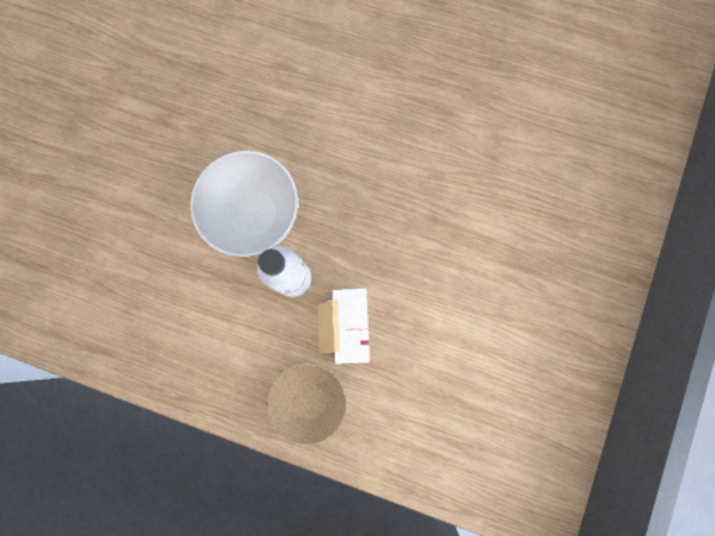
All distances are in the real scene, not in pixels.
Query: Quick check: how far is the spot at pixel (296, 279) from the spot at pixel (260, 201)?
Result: 18.7 centimetres
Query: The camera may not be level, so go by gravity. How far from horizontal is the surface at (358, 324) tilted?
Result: 0 deg
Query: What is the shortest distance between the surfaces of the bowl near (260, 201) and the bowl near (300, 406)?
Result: 15.8 centimetres
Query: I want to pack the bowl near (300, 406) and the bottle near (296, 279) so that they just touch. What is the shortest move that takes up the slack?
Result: 9.3 centimetres
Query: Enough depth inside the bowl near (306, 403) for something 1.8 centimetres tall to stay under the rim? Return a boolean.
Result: true
